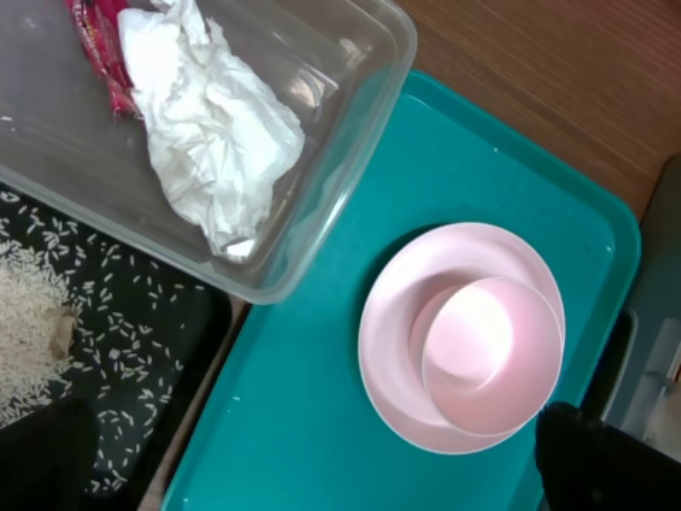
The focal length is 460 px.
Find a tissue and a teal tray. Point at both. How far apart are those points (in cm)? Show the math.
Tissue: pixel (224, 132), depth ≈ 30.1 cm
Teal tray: pixel (294, 447), depth ≈ 35.9 cm
Gap in the image plane ≈ 23.4 cm
Depth gap = 35.9 - 30.1 = 5.8 cm
Distance = sqrt(gap in the image plane^2 + depth gap^2) = sqrt(23.4^2 + 5.8^2) = 24.1 cm
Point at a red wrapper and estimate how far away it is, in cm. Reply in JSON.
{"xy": [101, 50], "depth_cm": 27.5}
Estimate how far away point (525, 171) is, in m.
0.400
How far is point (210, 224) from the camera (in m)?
0.302
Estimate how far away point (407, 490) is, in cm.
38.4
